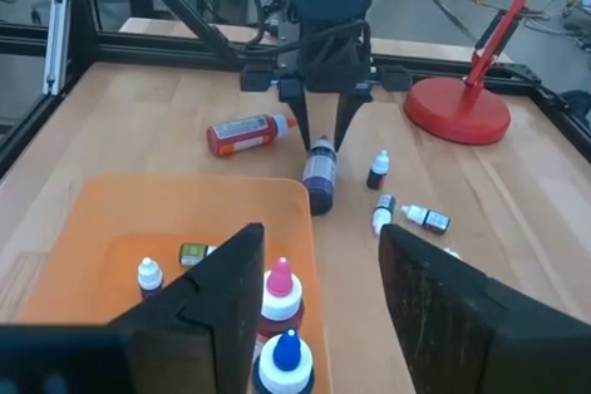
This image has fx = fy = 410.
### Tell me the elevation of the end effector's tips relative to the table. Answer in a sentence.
The tips are 21.8 centimetres up.

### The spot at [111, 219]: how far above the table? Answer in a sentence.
Its height is 1.9 centimetres.

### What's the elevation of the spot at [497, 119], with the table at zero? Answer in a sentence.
It's 2.4 centimetres up.

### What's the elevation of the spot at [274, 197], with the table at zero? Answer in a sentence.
It's 4.1 centimetres up.

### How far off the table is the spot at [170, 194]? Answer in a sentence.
It's 4.4 centimetres up.

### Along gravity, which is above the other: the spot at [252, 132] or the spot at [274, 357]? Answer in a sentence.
It's the spot at [274, 357].

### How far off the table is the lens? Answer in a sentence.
The camera is at 30.3 centimetres.

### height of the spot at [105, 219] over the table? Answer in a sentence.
It's 2.4 centimetres up.

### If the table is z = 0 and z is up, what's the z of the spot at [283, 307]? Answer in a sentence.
Its height is 9.5 centimetres.

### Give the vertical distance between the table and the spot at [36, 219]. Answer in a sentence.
Its height is 0.0 centimetres.

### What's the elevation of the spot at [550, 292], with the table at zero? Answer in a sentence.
Its height is 0.0 centimetres.

